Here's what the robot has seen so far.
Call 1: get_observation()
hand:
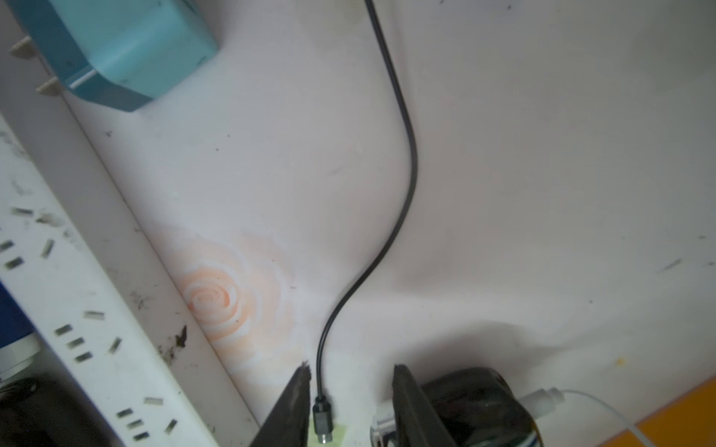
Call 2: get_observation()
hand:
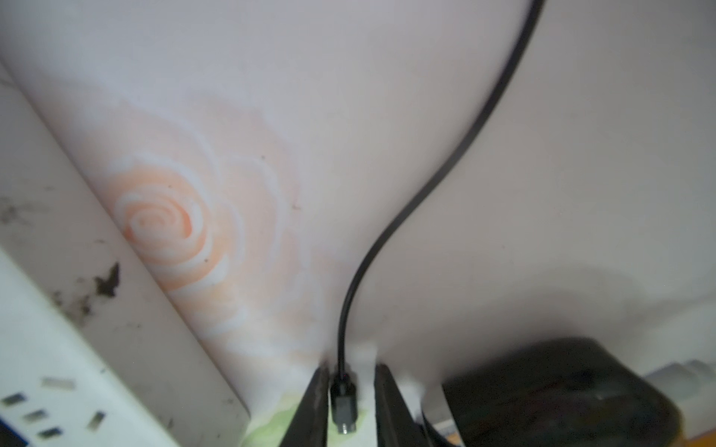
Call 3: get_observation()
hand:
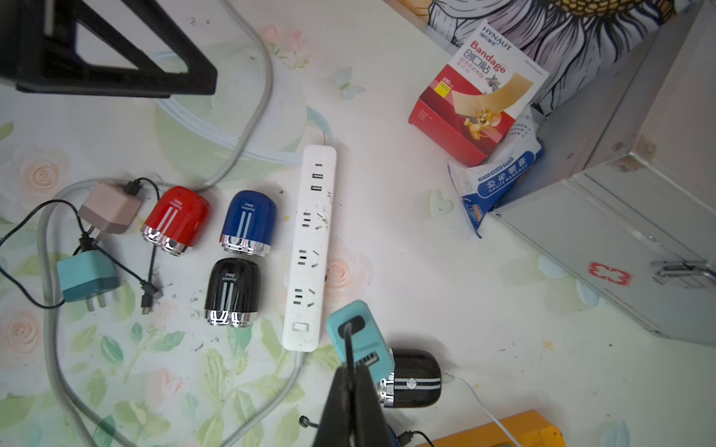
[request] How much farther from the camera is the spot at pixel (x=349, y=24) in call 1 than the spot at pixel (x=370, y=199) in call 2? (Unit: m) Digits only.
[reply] 0.024
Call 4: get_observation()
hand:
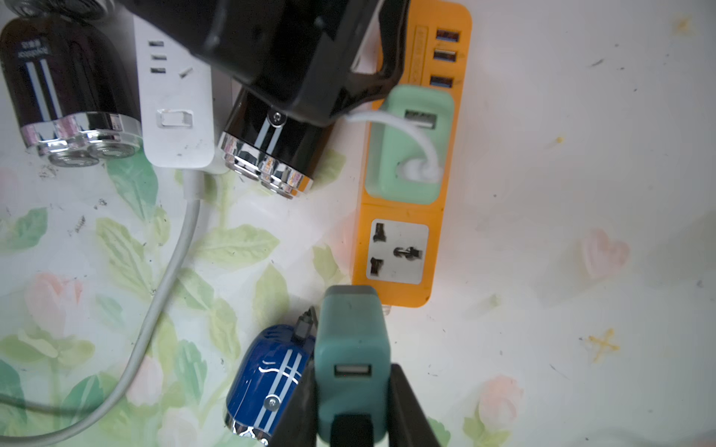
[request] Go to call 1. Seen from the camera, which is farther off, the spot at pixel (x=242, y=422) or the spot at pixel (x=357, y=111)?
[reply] spot at pixel (x=242, y=422)
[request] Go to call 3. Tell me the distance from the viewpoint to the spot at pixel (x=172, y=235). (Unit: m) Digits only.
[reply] 0.280
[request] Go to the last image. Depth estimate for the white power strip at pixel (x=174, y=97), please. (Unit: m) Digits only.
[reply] 0.140
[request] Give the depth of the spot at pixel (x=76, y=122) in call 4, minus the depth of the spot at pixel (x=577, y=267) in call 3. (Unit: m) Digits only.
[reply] -0.173
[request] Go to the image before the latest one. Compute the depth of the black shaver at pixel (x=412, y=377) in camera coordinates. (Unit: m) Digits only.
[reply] 0.270
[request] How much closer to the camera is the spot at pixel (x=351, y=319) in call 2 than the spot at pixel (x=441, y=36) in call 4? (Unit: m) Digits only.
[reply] 0.044
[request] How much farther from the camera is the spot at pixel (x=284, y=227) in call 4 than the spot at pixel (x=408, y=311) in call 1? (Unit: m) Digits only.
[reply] 0.046
